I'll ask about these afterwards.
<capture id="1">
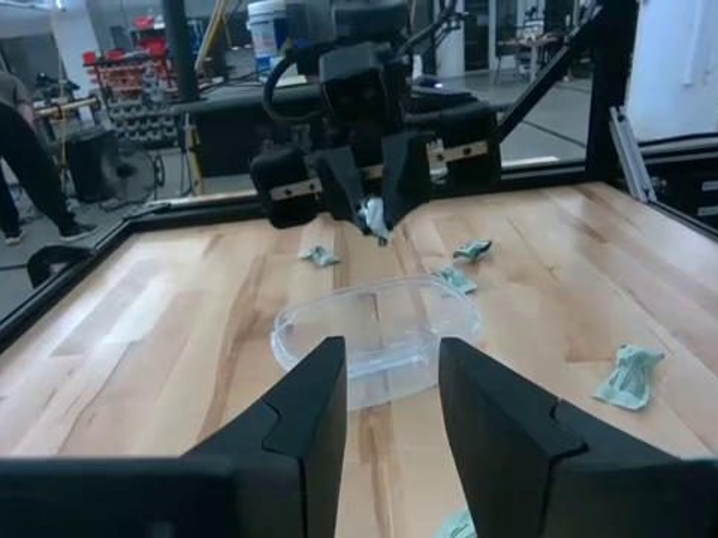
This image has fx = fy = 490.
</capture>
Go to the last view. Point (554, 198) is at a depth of 67 cm.
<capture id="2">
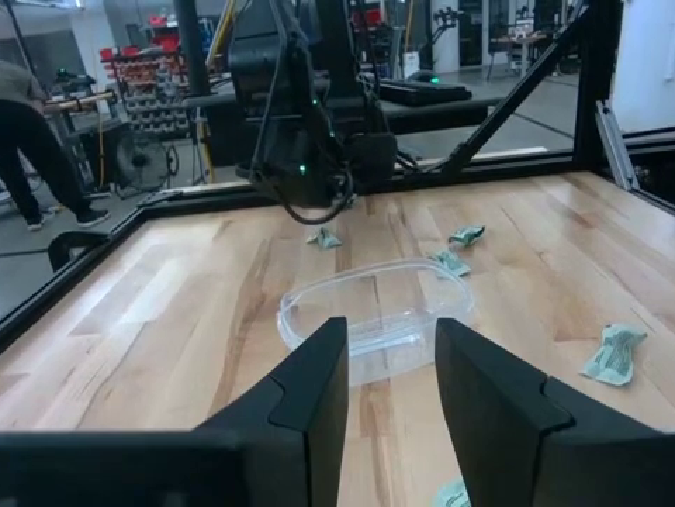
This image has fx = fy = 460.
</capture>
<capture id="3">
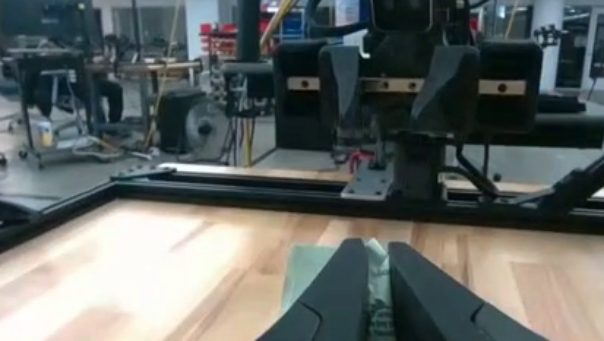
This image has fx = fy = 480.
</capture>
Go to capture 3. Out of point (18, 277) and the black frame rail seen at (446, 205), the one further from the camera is the black frame rail seen at (446, 205).
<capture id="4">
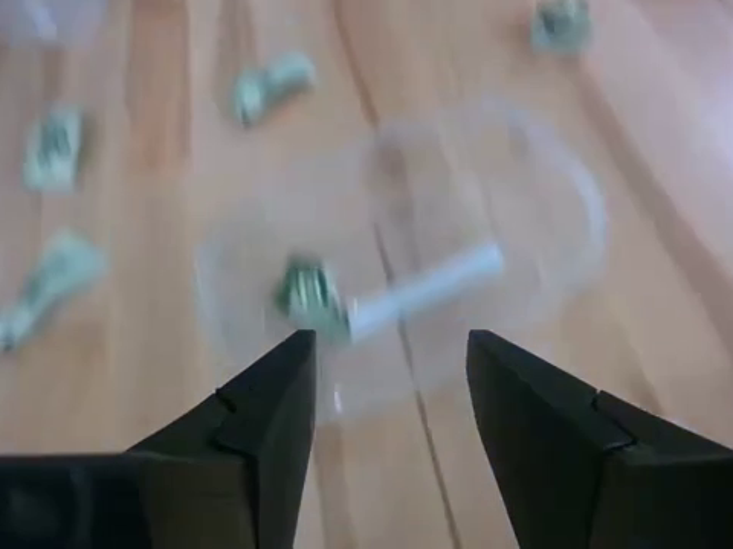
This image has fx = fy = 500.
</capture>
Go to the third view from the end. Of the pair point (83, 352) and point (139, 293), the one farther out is point (139, 293).
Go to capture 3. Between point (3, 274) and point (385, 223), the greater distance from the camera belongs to point (385, 223).
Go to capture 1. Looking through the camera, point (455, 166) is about 38 cm away.
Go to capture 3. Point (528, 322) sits 32 cm from the camera.
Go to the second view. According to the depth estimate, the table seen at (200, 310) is 46 cm from the camera.
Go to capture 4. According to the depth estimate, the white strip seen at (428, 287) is 22 cm from the camera.
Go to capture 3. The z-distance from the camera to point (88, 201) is 56 cm.
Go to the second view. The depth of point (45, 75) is 341 cm.
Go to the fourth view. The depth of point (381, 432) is 20 cm.
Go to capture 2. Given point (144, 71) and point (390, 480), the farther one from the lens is point (144, 71).
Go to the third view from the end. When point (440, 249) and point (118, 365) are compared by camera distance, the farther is point (440, 249).
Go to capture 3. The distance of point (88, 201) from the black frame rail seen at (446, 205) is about 41 cm.
